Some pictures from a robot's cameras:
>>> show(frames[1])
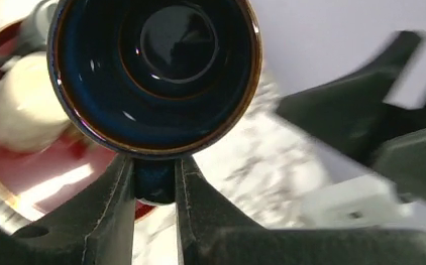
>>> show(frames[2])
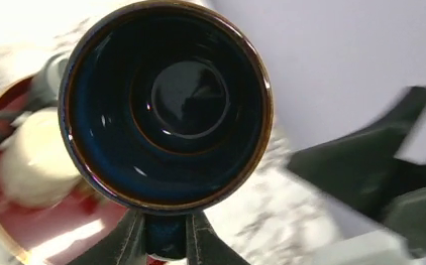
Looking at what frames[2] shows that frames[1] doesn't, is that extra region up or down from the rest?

up

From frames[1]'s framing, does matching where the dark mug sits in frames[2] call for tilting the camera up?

yes

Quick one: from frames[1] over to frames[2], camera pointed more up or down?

up

